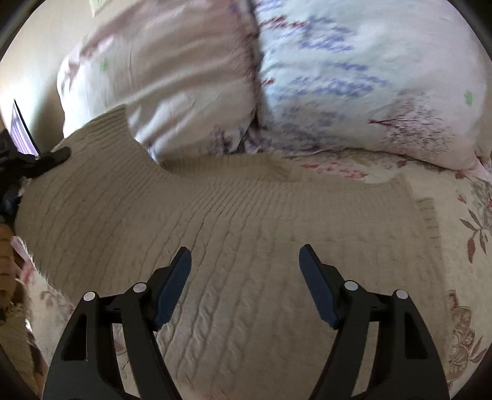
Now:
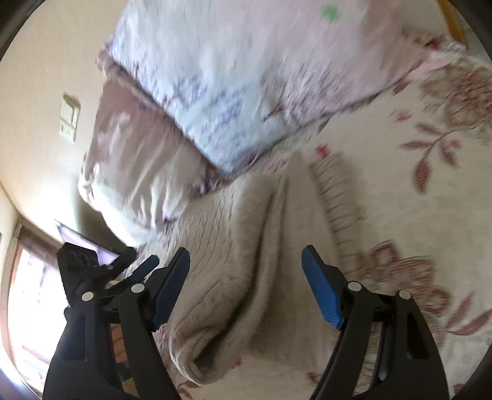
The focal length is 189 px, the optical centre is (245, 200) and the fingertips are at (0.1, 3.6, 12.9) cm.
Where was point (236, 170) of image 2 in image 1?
[292, 148]
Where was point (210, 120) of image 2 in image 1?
[320, 77]
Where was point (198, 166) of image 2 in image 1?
[246, 116]
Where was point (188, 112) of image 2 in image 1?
[301, 50]
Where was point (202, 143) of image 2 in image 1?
[281, 93]
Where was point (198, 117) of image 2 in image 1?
[308, 64]
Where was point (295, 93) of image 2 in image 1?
[411, 123]
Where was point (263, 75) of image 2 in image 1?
[407, 89]
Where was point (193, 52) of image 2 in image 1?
[365, 13]
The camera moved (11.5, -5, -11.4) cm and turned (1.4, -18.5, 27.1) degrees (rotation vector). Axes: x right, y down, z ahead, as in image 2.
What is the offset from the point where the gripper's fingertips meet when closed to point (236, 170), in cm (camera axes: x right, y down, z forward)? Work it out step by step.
In image 1: (292, 148)
Lens distortion: small
Corrected for the turn = (292, 148) rotated by (-1.4, 18.5, -27.1) degrees = (328, 114)
Disparity in x = 328 − 236 = 92 px
Pixels from centre = 328 − 245 = 83 px
Depth = (focal length × move right − pixels from centre × move ahead) / disparity = (189 × 11.5 − 83 × (-11.4)) / 92 = (2173.5 − (-946.2)) / 92 = 3119.7 / 92 = 33.9 cm
Right of the camera = (x − centre x) × depth / focal length = (236 − 245) × 33.9 / 189 = -1.6 cm
Down from the camera = (y − centre y) × depth / focal length = (170 − 200) × 33.9 / 189 = -5.4 cm
Offset = (right, down, depth) − fingertips = (-1.6, -5.4, 33.9) − (0.1, 3.6, 12.9) = (-1.7, -9.0, 21.0) cm
Between the fingers? no
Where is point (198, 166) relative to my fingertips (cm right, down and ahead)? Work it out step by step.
In image 1: (246, 116)
Lens distortion: small
Corrected for the turn = (246, 116) rotated by (-1.4, 18.5, -27.1) degrees = (268, 114)
Disparity in x = 268 − 198 = 70 px
Pixels from centre = 268 − 245 = 23 px
Depth = (focal length × move right − pixels from centre × move ahead) / disparity = (189 × 11.5 − 23 × (-11.4)) / 70 = (2173.5 − (-262.2)) / 70 = 2435.7 / 70 = 34.8 cm
Right of the camera ≈ -8.9 cm
Down from the camera ≈ -6.3 cm
Offset = (right, down, depth) − fingertips = (-8.9, -6.3, 34.8) − (0.1, 3.6, 12.9) = (-9.0, -9.9, 21.9) cm
Between the fingers? no
